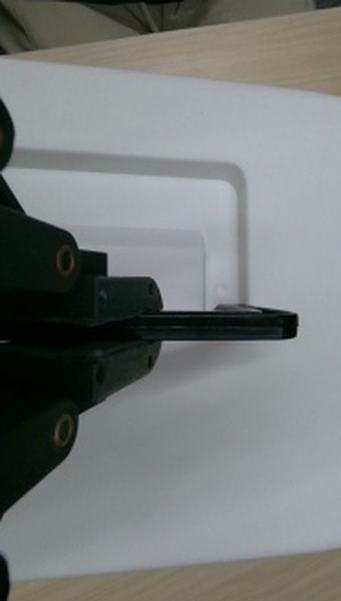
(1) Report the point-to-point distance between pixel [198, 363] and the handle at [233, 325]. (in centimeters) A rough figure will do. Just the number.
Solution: 6
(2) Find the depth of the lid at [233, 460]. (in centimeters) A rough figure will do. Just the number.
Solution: 15
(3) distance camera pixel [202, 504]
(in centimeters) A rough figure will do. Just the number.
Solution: 15
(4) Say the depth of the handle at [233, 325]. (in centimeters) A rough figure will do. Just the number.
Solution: 10
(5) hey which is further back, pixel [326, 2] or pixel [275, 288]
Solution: pixel [326, 2]
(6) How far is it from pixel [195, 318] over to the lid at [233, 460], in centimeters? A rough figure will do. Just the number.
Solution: 8
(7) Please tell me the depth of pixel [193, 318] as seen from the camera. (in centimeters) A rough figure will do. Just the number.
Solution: 10
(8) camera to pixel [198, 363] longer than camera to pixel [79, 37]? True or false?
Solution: False.
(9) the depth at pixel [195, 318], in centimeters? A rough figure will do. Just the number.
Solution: 10
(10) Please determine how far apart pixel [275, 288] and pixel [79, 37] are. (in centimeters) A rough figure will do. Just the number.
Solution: 36
